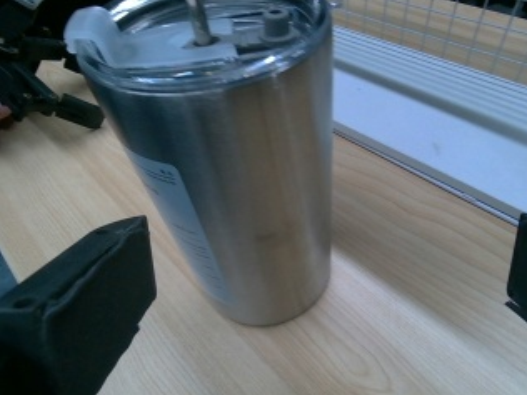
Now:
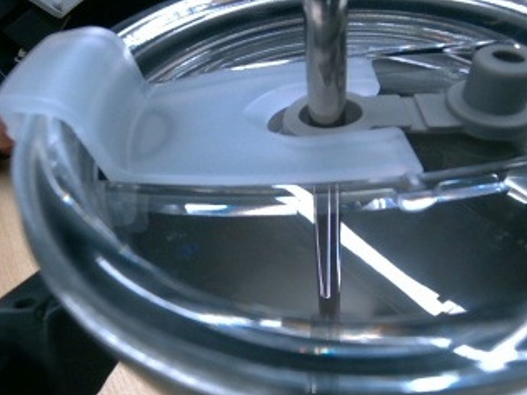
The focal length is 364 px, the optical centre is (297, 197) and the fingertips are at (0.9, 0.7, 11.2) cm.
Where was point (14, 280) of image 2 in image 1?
[15, 222]
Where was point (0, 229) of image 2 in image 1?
out of view
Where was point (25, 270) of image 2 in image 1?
[25, 214]
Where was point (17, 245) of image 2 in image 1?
[13, 197]
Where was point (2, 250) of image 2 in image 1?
[0, 203]
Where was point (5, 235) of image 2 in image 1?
[1, 192]
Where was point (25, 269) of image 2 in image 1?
[25, 212]
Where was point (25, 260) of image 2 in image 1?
[23, 207]
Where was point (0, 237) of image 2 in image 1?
out of view
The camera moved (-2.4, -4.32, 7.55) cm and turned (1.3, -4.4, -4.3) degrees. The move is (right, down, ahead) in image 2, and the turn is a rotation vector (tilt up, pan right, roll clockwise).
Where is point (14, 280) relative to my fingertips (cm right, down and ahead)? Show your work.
Same point in image 1: (15, 222)
Lens distortion: small
Corrected for the turn = (15, 222) rotated by (-1.3, 4.4, 4.3) degrees = (56, 210)
Shift in y = 210 − 280 = -70 px
Pixels from centre = 210 − 197 = 13 px
Depth = (focal length × move down − pixels from centre × move ahead) ÷ shift = (364 × (-4.32) − 13 × 7.55) ÷ (-70) = (-1572.48 − 98.15) ÷ (-70) = -1670.63 ÷ (-70) = 23.9 cm
Right of the camera ≈ -18.9 cm
Down from the camera ≈ 5.5 cm
Offset = (right, down, depth) − fingertips = (-18.9, 5.5, 23.9) − (0.9, 0.7, 11.2) = (-19.8, 4.8, 12.7) cm
Is that point where the fingertips would close? no
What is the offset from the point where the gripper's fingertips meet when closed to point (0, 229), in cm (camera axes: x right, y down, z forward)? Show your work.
Same point in image 1: out of view, so can't triangulate
Depth ≈ 26.0 cm
Right of the camera ≈ -21.5 cm
Down from the camera ≈ 2.3 cm
Offset = (right, down, depth) − fingertips = (-21.5, 2.3, 26.0) − (0.9, 0.7, 11.2) = (-22.4, 1.6, 14.8) cm
Is that point where the fingertips would close? no
